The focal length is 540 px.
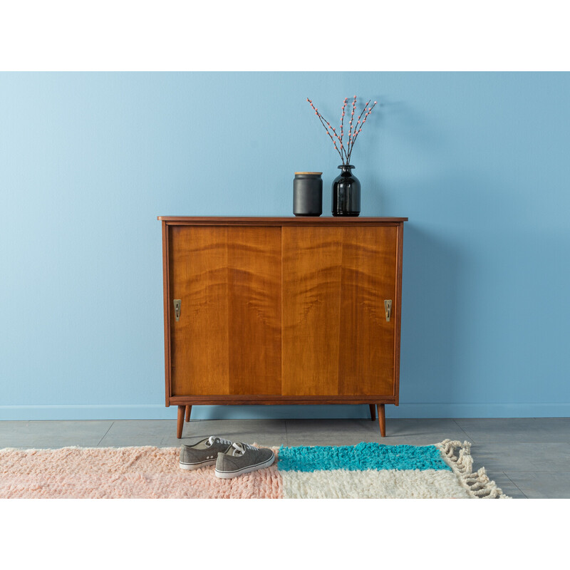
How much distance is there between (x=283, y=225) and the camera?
227 centimetres

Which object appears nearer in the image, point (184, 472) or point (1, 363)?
point (184, 472)

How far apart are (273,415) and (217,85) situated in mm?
1626

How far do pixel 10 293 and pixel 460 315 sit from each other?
222 cm

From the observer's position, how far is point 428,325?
2705 mm

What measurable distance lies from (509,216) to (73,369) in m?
2.28

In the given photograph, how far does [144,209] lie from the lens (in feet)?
8.61

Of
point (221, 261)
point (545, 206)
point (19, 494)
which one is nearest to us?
point (19, 494)

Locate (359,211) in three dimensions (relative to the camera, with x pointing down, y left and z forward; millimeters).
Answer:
(-331, -337, 2457)

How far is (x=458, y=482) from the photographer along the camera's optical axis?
2000 millimetres

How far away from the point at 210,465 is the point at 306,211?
3.74ft

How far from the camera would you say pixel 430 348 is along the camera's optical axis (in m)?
2.71

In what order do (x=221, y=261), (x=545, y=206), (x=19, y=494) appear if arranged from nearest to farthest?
(x=19, y=494) < (x=221, y=261) < (x=545, y=206)

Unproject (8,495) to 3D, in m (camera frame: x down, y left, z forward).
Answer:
(0.73, 0.96, 1.88)

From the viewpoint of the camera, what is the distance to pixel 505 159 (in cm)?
265

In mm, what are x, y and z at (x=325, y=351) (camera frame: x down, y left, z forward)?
(286, -176, 2330)

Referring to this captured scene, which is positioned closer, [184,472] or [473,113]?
[184,472]

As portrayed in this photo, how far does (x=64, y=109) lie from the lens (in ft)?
8.46

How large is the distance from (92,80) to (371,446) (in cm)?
210

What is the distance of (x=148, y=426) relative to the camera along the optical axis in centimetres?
260

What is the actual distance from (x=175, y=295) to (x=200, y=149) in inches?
30.0

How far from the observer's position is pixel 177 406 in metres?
2.68

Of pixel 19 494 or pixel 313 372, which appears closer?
pixel 19 494
